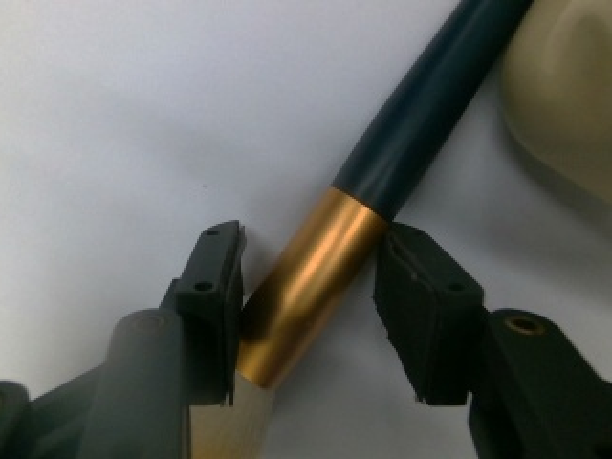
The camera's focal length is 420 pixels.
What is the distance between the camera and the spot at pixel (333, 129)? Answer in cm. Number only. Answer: 10.5
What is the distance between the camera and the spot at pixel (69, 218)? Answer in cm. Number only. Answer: 10.7
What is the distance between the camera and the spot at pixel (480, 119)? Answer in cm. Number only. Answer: 10.6
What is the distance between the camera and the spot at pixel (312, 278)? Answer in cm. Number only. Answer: 9.2
